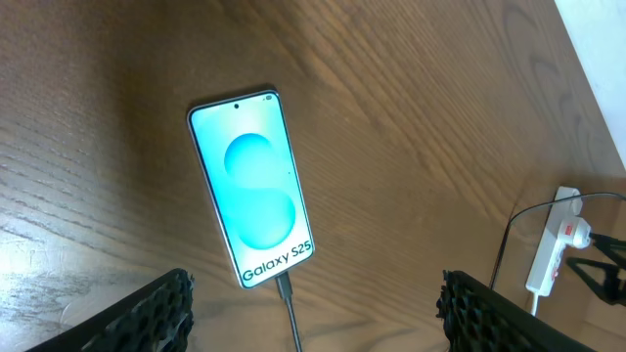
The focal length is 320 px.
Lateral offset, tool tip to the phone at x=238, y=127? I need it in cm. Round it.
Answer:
5 cm left
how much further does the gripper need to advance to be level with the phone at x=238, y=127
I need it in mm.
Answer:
147 mm
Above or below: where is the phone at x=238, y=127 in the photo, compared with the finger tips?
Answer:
above
